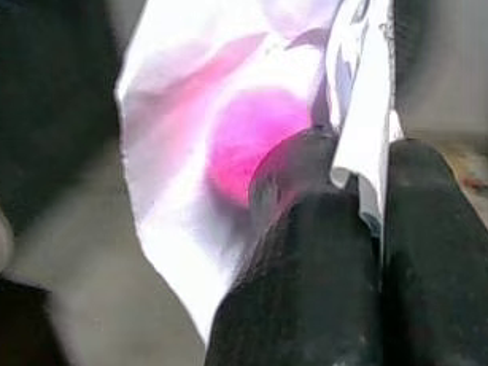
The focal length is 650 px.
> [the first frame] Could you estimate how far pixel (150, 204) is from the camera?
4.6 inches.
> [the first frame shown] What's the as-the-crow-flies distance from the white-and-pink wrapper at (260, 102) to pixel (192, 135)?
Roughly 0.5 inches in a straight line.
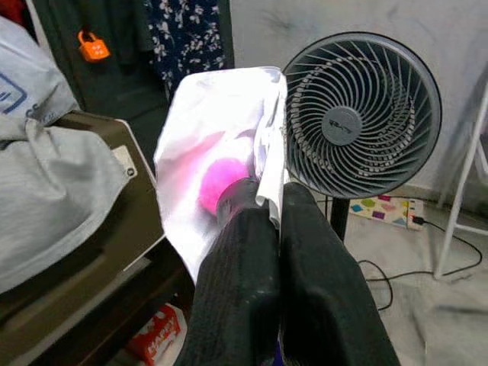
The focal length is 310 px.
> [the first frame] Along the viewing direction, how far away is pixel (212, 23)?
4.6 inches.
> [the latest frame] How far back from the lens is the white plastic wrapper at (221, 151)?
I'd say 4.7 inches.
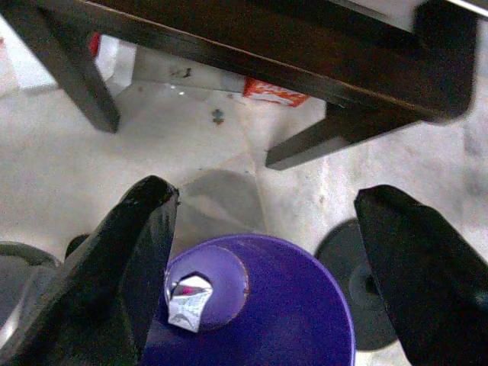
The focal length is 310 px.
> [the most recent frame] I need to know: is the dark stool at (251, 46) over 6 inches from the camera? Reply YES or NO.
YES
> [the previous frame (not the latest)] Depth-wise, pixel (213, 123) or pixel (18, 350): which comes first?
That would be pixel (213, 123).
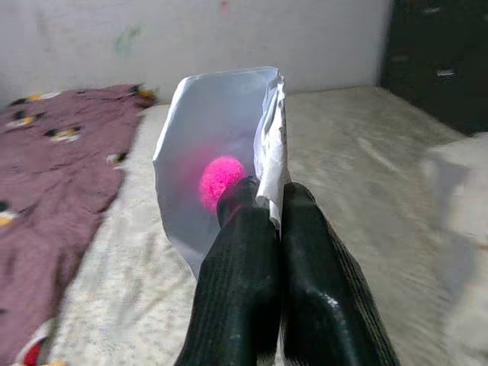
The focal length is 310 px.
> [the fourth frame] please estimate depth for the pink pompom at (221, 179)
Somewhere near 4.6 inches.
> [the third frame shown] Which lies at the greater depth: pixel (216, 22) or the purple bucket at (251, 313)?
Farther: the purple bucket at (251, 313)
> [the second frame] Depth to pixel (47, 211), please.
About 13.2 inches.
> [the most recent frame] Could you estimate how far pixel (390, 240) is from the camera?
Roughly 25.7 inches.
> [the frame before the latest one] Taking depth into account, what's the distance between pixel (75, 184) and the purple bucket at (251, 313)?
Best guess: 16.4 inches.
